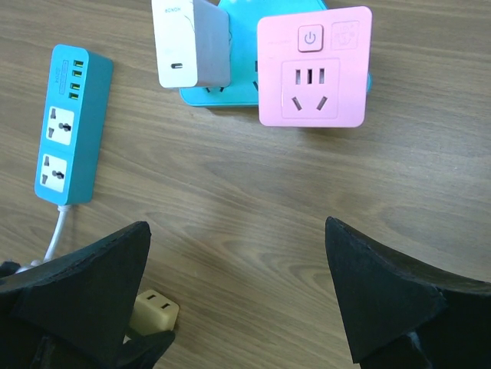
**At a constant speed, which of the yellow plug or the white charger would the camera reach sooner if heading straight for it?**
the white charger

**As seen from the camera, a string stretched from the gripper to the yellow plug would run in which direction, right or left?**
left

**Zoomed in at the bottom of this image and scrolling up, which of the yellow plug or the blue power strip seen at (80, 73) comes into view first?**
the yellow plug

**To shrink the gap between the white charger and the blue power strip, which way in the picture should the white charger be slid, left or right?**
left

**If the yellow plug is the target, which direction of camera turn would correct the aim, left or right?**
left

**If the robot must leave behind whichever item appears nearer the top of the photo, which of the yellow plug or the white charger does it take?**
the yellow plug

